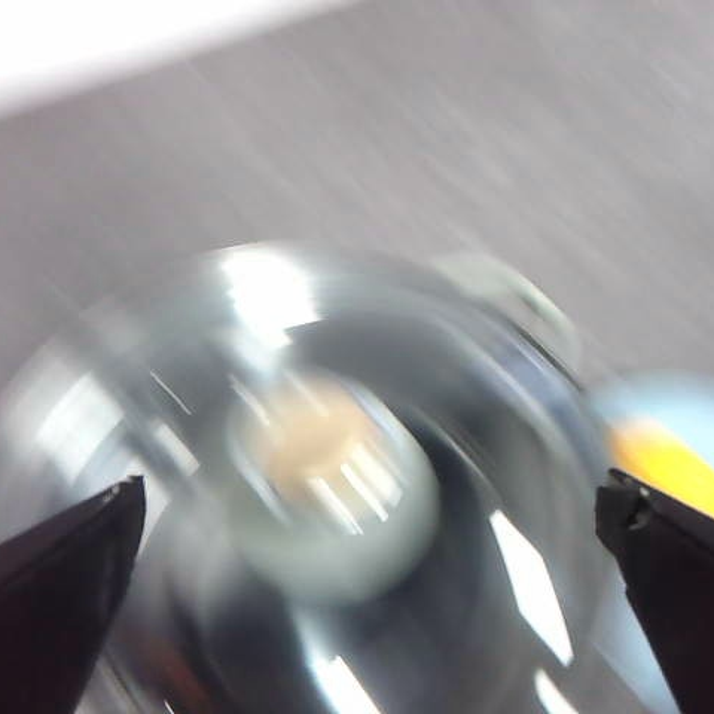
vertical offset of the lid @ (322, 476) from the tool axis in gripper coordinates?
Down: 0.050 m.
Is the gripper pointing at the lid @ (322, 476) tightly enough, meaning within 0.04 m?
Nope.
